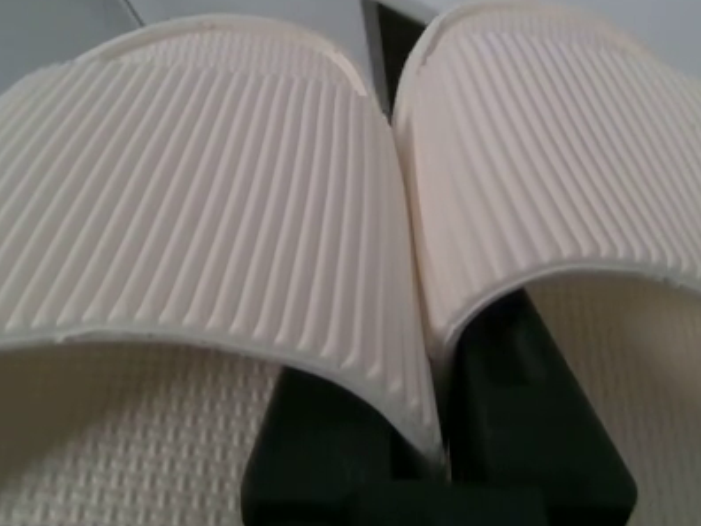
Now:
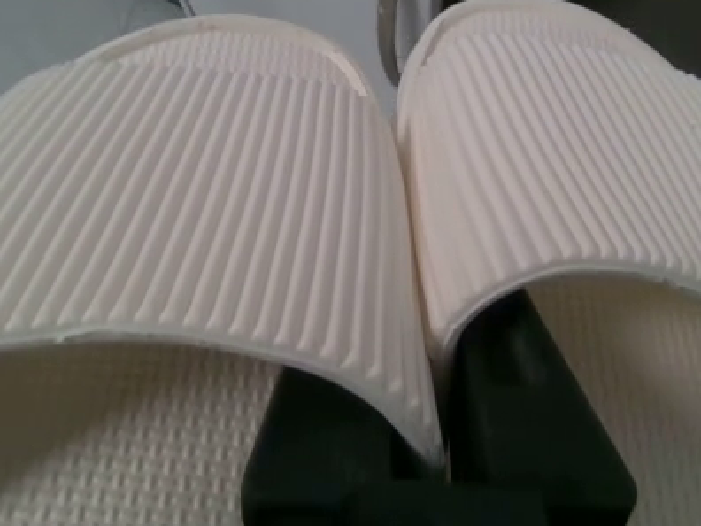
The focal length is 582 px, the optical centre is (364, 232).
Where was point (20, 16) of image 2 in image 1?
[13, 30]
